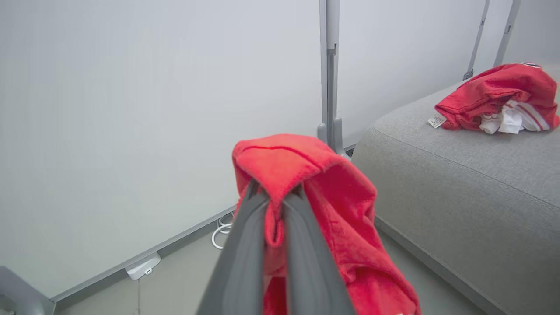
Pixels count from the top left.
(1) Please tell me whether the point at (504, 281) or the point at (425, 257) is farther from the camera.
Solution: point at (425, 257)
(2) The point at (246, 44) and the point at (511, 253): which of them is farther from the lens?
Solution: point at (246, 44)
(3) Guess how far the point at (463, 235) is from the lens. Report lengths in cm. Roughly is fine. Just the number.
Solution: 37
